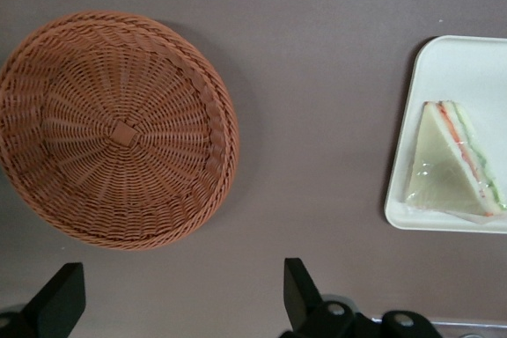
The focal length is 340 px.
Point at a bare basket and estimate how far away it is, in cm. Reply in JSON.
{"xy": [114, 128], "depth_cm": 43.7}
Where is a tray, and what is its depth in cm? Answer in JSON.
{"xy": [466, 62], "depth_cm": 42.5}
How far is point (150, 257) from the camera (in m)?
0.52
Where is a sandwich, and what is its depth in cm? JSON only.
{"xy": [452, 165], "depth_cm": 43.5}
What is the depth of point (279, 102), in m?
0.44
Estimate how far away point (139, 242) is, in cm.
44.2
